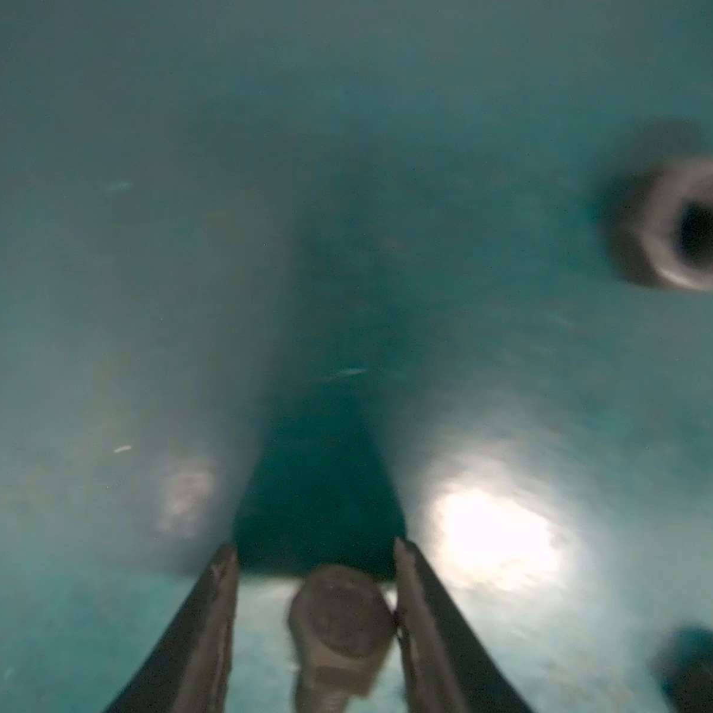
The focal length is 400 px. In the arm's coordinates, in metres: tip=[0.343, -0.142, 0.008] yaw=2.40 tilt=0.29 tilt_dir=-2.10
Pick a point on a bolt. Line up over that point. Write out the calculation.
Bolt: pixel (337, 617)
Spot straight below the gripper: (312, 577)
Gap right in the picture: about 0.006 m
Gap up in the picture: about -0.004 m
Picture right, in the arm's axes = (cos(yaw), sin(yaw)) = (cos(2.40), sin(2.40)) = (-0.737, 0.675)
Picture up, in the arm's axes = (-sin(yaw), cos(yaw)) = (-0.675, -0.737)
Move = gap right * picture right + gap up * picture up = 0.006 * (-0.737, 0.675) + (-0.004) * (-0.675, -0.737) = (-0.002, 0.007) m
Target = tip + move = (0.343, -0.142) + (-0.002, 0.007) = (0.341, -0.135) m
Distance to move = sqrt((-0.002)^2 + 0.007^2) = 0.007 m
Lined up to begin with (within 0.02 m)? 0.007 < 0.02, so yes
